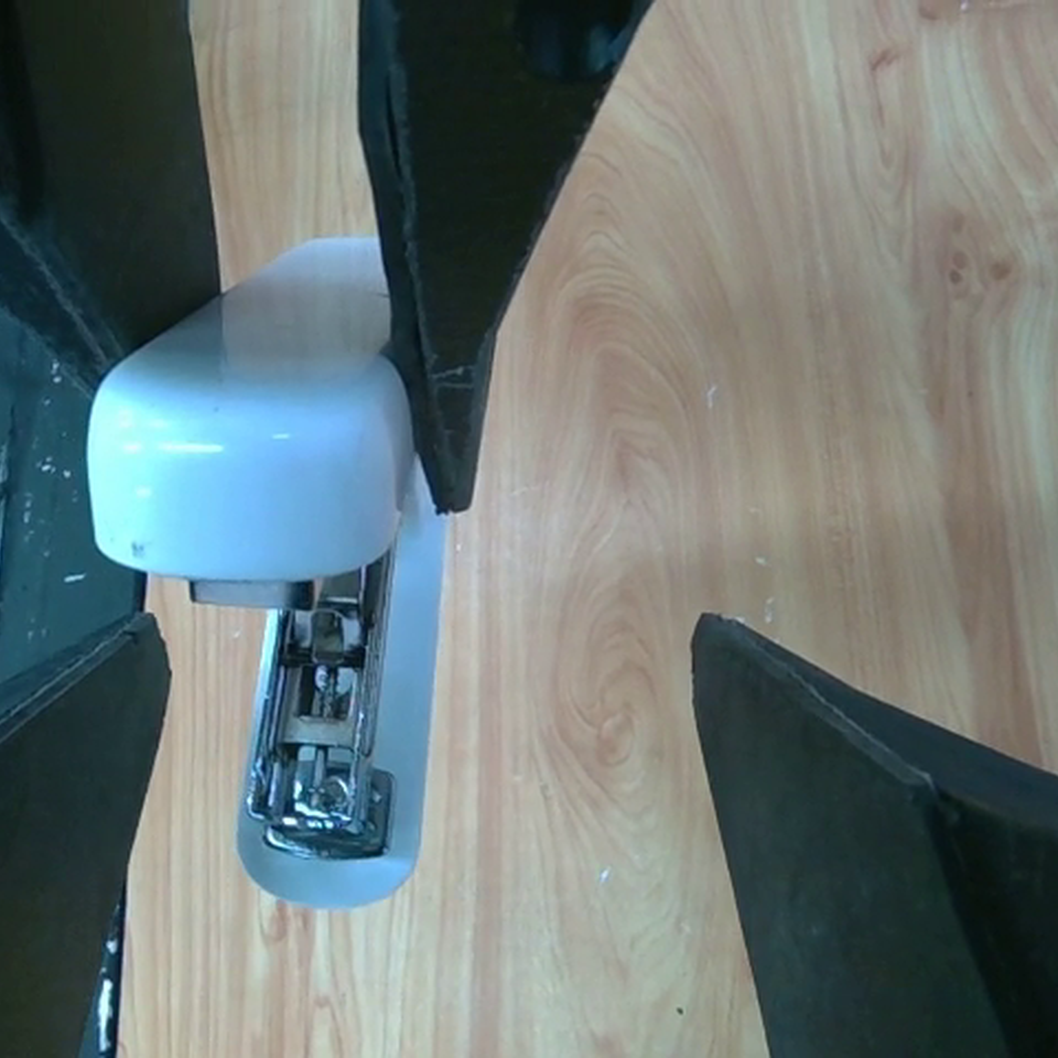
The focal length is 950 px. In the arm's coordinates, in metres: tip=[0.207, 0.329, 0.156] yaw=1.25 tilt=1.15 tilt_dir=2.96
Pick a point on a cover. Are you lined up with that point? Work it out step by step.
Cover: pixel (252, 452)
Going straight down, the gripper lands at: (389, 638)
Offset right in the image ≈ 0.015 m, ignoring height (the point only appears left of the landing spot because of the viewpoint)
Offset up in the image ≈ 0.005 m
Image right, in the arm's axes = (cos(yaw), sin(yaw)) = (cos(1.25), sin(1.25)) = (0.315, 0.949)
Image up, in the arm's axes = (-sin(yaw), cos(yaw)) = (-0.949, 0.315)
Move = offset right * image right + offset up * image up = 0.015 * (0.315, 0.949) + 0.005 * (-0.949, 0.315) = (0.000, 0.016) m
New position = tip + move = (0.207, 0.329) + (0.000, 0.016) = (0.207, 0.345) m
Distance to move = sqrt(0.000^2 + 0.016^2) = 0.016 m
Lined up (within 0.02 m)? 0.016 < 0.02, so yes
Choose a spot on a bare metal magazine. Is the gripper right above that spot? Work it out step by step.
Bare metal magazine: pixel (322, 739)
Going straight down, the gripper lands at: (389, 638)
Offset right in the image ≈ 0.000 m
Offset up in the image ≈ -0.017 m
Image right, in the arm's axes = (cos(yaw), sin(yaw)) = (cos(1.25), sin(1.25)) = (0.315, 0.949)
Image up, in the arm's axes = (-sin(yaw), cos(yaw)) = (-0.949, 0.315)
Move = offset right * image right + offset up * image up = 0.000 * (0.315, 0.949) + (-0.017) * (-0.949, 0.315) = (0.016, -0.005) m
New position = tip + move = (0.207, 0.329) + (0.016, -0.005) = (0.223, 0.324) m
Distance to move = sqrt(0.016^2 + (-0.005)^2) = 0.017 m
Lined up (within 0.02 m)? 0.017 < 0.02, so yes
